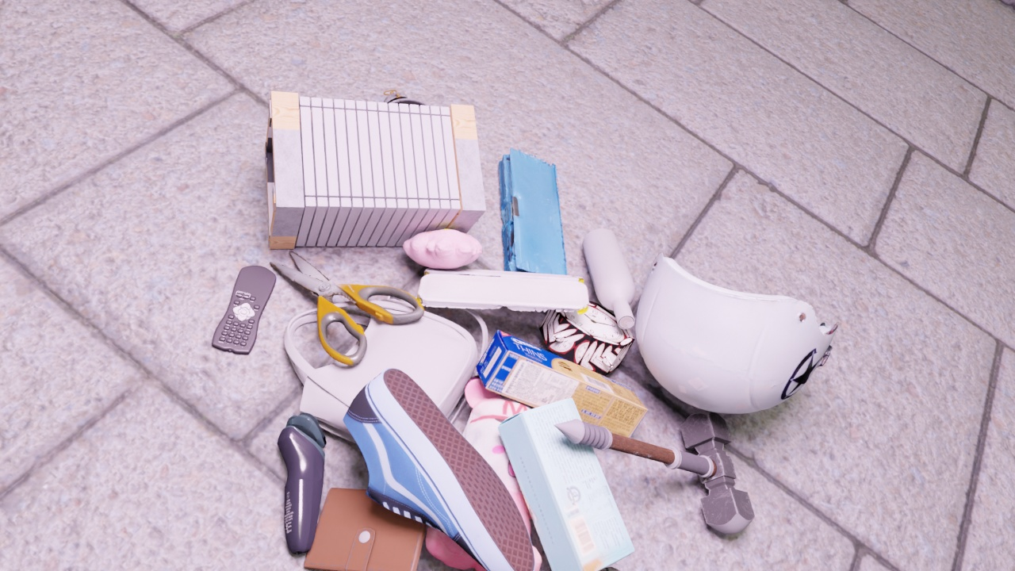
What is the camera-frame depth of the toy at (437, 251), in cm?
92.1
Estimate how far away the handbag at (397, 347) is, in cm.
86.0
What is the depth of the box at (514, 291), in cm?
91.9
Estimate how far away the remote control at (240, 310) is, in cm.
86.9
